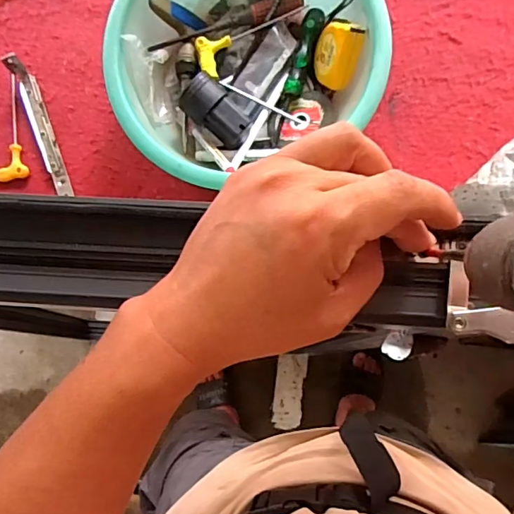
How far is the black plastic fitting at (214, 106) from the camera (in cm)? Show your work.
Edge pixels: (187, 85), (246, 136)
True size ≈ 9.6 cm
Apparent size = √((246 − 187)² + (136 − 85)²) = 78 px
Focal length ≈ 490 px
Depth = focal length × true size ÷ apparent size = 490 × 9.6 ÷ 78 = 60.3 cm
